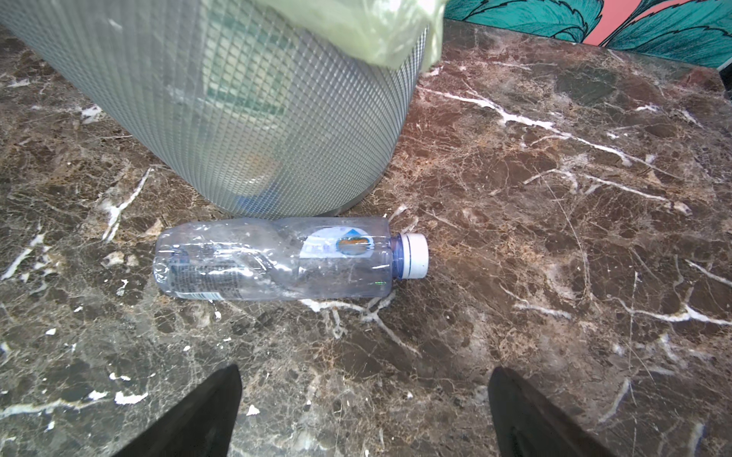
Would a block dropped immediately to the image-left of the bottle seen at (x=293, y=258) crowd the space between the bottle seen at (x=293, y=258) and the white cap seen at (x=413, y=240)?
A) no B) yes
A
Would a robot be mistaken if it reported that the white cap seen at (x=413, y=240) appears right of the bottle seen at (x=293, y=258) in the camera image?
A) yes B) no
B
